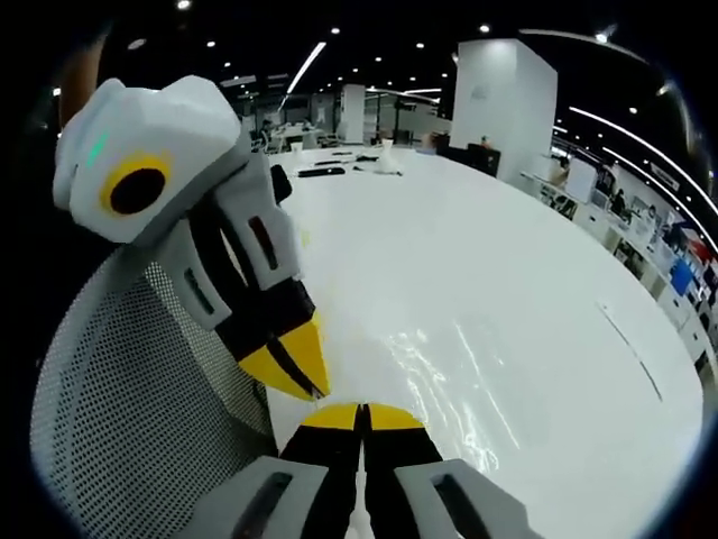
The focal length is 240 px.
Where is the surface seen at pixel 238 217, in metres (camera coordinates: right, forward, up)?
(-0.057, 0.096, 0.032)

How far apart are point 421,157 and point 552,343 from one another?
131.5 centimetres

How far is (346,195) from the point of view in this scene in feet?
1.91

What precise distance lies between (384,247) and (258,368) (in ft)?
1.01

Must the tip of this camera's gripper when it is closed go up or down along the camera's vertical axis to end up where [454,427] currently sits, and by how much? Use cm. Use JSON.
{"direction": "down", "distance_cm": 7.0}

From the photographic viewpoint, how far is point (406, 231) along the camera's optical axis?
0.44 metres

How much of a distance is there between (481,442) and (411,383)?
92 mm

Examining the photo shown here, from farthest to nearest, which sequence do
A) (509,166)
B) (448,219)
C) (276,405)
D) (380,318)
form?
(509,166)
(448,219)
(380,318)
(276,405)

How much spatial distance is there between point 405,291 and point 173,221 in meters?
0.27

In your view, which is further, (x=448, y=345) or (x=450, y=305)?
(x=450, y=305)

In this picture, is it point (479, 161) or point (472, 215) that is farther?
point (479, 161)

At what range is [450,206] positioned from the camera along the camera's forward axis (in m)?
0.59

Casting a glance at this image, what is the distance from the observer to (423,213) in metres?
0.52

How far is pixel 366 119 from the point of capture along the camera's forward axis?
502.7 cm

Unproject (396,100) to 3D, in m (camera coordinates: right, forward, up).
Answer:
(0.905, 4.531, 4.636)

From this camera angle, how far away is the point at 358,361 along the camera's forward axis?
224mm

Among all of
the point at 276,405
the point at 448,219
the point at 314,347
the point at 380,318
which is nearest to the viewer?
the point at 314,347

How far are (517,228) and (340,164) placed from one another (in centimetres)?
72.6

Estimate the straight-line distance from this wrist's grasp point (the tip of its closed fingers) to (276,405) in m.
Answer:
0.11

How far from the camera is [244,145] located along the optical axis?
7.9 centimetres

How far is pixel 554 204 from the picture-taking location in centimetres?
231.0

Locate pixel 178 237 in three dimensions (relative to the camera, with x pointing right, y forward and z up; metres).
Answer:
(-0.088, 0.089, 0.024)

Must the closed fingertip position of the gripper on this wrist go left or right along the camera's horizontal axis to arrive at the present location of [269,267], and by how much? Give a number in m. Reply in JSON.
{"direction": "left", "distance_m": 0.055}

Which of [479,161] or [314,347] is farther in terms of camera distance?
[479,161]

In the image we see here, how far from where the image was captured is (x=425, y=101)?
14.255 ft

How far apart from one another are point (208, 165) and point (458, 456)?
9.82 inches

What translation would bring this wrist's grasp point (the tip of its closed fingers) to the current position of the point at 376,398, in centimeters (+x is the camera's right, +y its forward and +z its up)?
(0.3, 6.7, -4.5)
